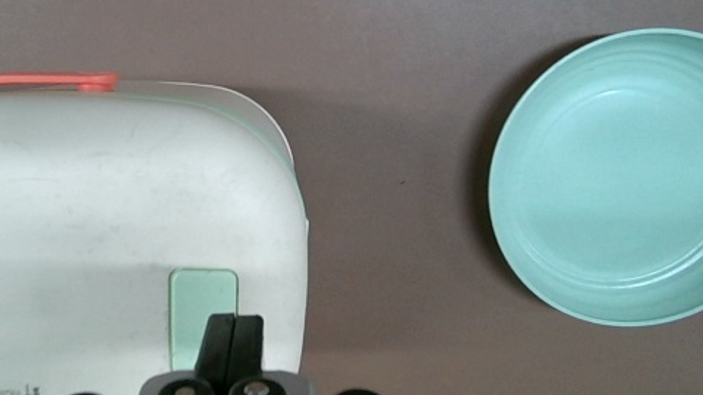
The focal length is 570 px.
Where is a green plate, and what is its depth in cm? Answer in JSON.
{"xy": [612, 196], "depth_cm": 37.9}
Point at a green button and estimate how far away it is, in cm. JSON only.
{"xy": [199, 291], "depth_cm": 20.9}
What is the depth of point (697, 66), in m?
0.357
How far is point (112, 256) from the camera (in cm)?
20.7
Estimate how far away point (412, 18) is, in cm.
37.0
